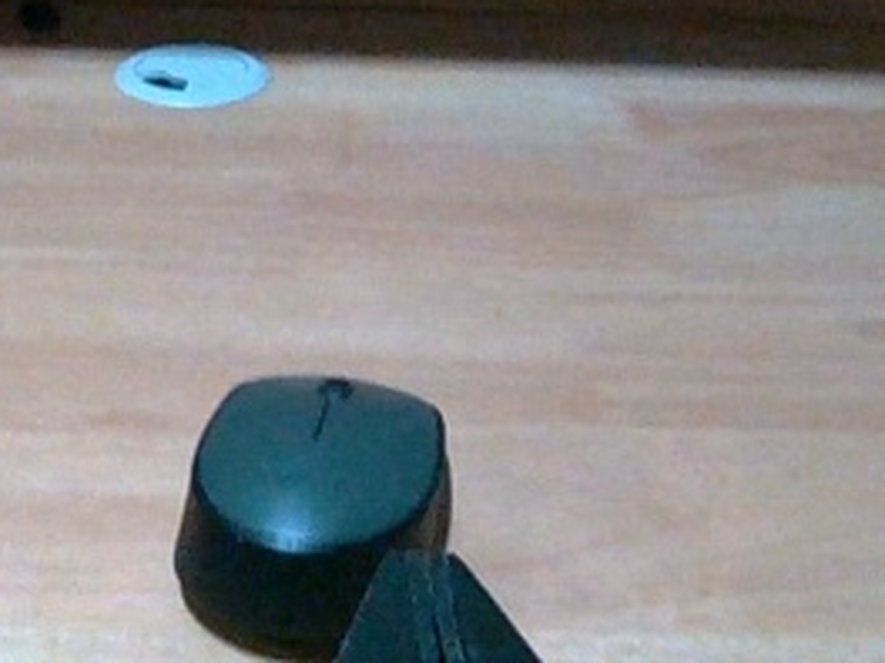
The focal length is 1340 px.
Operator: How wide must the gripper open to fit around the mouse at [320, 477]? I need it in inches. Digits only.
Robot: 2.3
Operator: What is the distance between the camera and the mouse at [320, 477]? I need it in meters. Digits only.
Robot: 0.298
